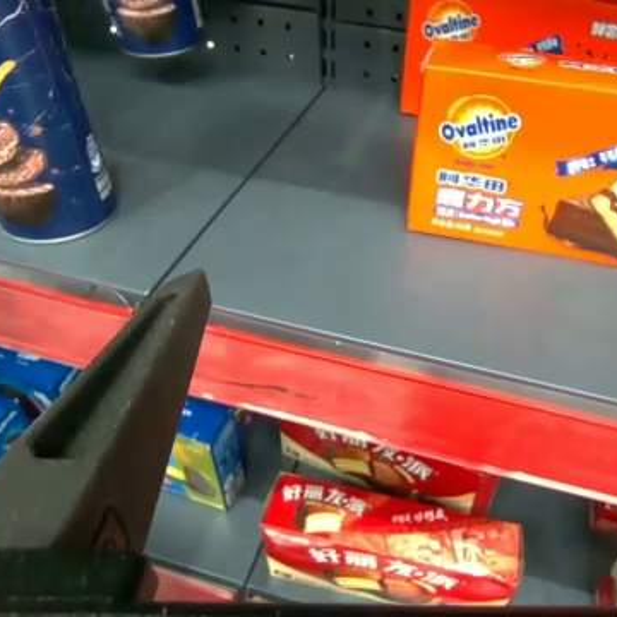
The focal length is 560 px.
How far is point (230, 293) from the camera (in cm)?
28.7
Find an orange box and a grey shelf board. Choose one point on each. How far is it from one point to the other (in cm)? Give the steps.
Orange box: pixel (599, 163), depth: about 27.5 cm
Grey shelf board: pixel (191, 120), depth: about 41.7 cm
Offset in the image plane: about 26.0 cm
Depth offset = 41.7 - 27.5 = 14.2 cm
Straight-line distance = sqrt(offset in the image plane^2 + depth offset^2) = sqrt(26.0^2 + 14.2^2) = 29.6 cm
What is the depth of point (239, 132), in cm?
40.7
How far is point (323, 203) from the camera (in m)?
0.347
